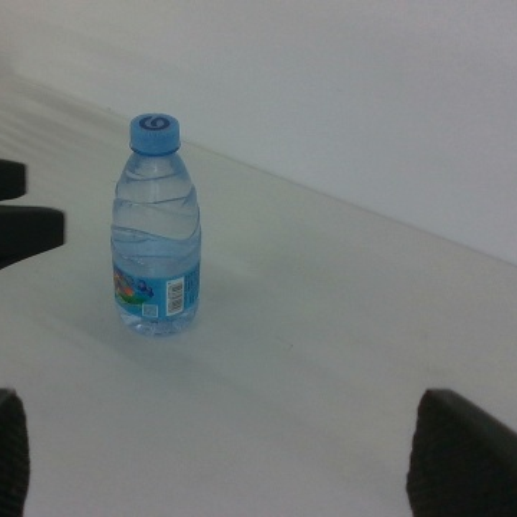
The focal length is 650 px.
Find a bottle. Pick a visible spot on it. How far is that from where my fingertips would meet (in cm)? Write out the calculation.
Where the fingertips would meet: pixel (225, 430), depth ≈ 11.9 cm
Bottle: pixel (155, 229), depth ≈ 43.1 cm
Forward = object depth - fingertip depth = 43.1 - 11.9 = 31.2 cm
Right of the fingertips ≈ -2.9 cm
Down from the fingertips ≈ -5.0 cm
Total distance = √(forward² + right² + down²) = √(31.2² + (-2.9)² + (-5.0)²) = 31.7 cm
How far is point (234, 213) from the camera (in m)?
0.63
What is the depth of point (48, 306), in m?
0.52
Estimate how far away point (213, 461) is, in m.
0.41
